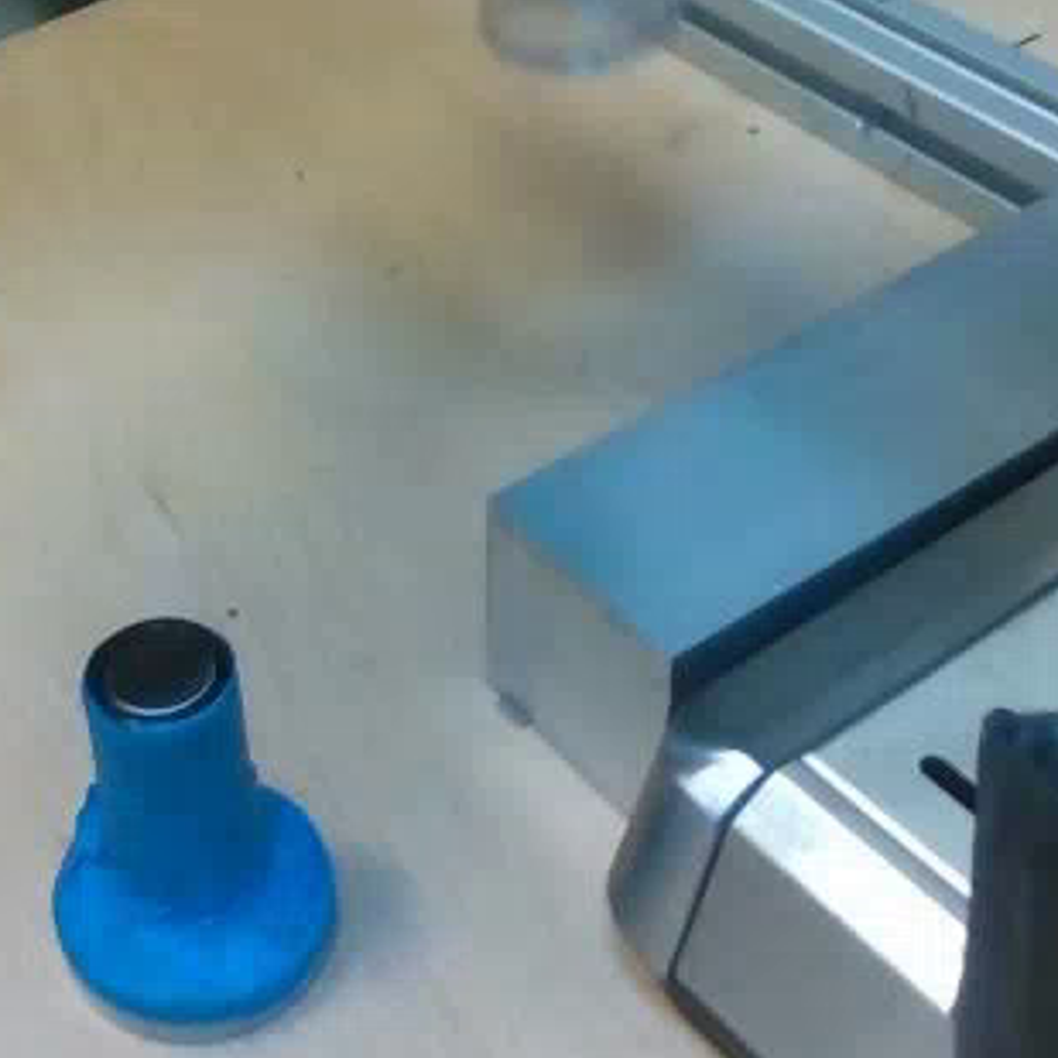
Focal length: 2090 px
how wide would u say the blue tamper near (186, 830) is 4 cm
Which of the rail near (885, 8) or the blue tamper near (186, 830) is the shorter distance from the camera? The blue tamper
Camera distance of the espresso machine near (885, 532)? 37 cm
